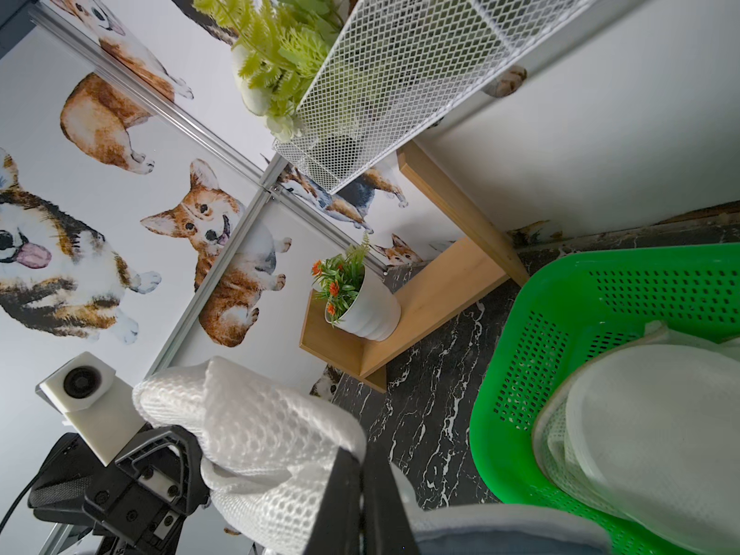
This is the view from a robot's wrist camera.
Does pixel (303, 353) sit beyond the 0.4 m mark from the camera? Yep
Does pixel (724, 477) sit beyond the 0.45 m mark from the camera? Nope
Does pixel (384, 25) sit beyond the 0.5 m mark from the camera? Nope
